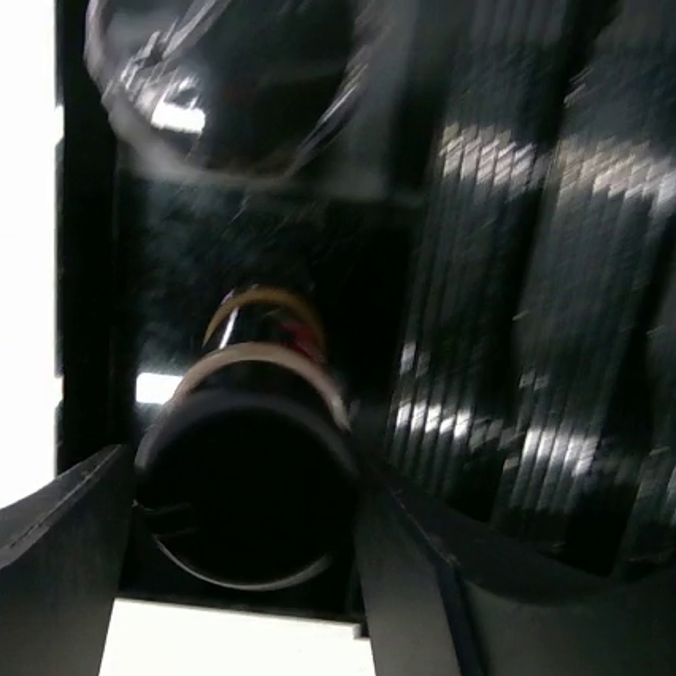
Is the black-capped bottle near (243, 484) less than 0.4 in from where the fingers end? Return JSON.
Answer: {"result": false}
